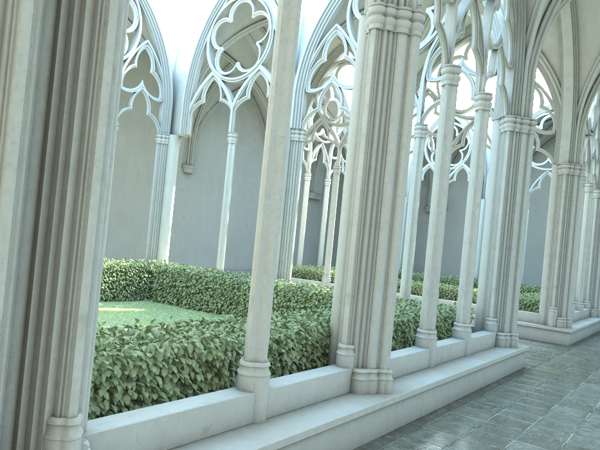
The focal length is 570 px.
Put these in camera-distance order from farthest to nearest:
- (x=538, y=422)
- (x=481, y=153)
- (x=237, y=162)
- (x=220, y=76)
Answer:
(x=237, y=162)
(x=220, y=76)
(x=481, y=153)
(x=538, y=422)

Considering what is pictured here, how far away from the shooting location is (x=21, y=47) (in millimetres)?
2371

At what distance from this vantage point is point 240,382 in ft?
13.8

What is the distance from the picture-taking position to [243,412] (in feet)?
13.5

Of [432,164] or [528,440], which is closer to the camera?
[528,440]

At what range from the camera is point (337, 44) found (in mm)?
17019

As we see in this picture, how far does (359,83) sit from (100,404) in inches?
151

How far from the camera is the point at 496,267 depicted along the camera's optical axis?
30.1 ft

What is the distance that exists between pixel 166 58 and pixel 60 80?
1204 centimetres

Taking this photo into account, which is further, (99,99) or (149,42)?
(149,42)

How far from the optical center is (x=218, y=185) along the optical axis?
71.9 feet

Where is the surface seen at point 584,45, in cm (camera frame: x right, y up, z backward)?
(623, 391, -1263)

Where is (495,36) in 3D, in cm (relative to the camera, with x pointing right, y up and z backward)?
(329, 318, -971)

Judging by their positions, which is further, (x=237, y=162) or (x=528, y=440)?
(x=237, y=162)

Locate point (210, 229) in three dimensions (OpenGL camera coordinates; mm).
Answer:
(-3414, -185, -21717)

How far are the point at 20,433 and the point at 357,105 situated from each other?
4.24 meters

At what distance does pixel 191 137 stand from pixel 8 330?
18535mm

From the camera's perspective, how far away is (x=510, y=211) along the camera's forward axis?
923 centimetres

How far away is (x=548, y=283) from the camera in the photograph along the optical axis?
43.2ft

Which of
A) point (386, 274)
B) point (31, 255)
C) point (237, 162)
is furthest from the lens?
point (237, 162)

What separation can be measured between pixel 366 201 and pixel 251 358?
1.99 metres

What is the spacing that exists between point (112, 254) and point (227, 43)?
7861 mm

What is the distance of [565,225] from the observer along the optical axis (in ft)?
42.6
